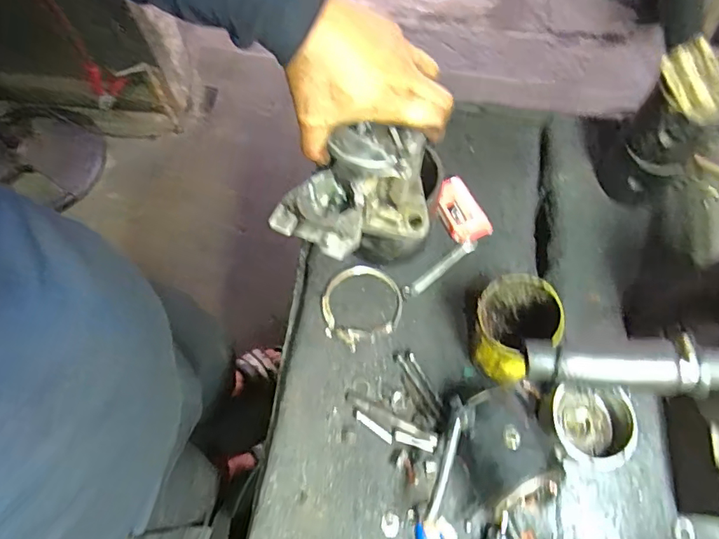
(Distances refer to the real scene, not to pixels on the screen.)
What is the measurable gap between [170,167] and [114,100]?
0.22 meters

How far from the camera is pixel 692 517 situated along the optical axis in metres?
0.45

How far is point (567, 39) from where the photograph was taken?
1757 millimetres

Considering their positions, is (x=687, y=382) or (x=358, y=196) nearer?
(x=687, y=382)

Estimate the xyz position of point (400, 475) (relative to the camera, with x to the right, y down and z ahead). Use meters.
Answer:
(0.041, 0.200, 0.489)

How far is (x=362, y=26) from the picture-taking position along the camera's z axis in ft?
1.26

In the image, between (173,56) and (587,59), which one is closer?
(173,56)

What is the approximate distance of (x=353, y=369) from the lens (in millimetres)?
539

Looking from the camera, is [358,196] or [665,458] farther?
[665,458]

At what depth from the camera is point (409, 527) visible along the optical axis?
0.47 m

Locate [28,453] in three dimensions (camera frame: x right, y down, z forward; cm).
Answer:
(-16.8, 9.4, 27.0)

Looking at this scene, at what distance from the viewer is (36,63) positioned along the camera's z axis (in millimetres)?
1257

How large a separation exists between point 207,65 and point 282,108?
0.770ft

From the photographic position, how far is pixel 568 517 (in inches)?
18.85

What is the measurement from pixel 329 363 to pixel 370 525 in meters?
0.16

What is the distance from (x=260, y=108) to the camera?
58.75 inches

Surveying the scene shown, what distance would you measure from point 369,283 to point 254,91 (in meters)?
1.10

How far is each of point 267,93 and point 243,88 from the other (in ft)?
0.27

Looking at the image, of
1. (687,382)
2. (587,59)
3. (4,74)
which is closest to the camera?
(687,382)

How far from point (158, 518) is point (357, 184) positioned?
36.9cm

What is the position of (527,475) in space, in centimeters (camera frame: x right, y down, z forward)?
(13.5, 16.6, 39.7)

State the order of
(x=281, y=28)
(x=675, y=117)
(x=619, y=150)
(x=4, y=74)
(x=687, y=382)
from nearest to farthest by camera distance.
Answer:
(x=687, y=382) < (x=281, y=28) < (x=675, y=117) < (x=619, y=150) < (x=4, y=74)

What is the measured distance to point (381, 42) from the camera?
1.266 feet
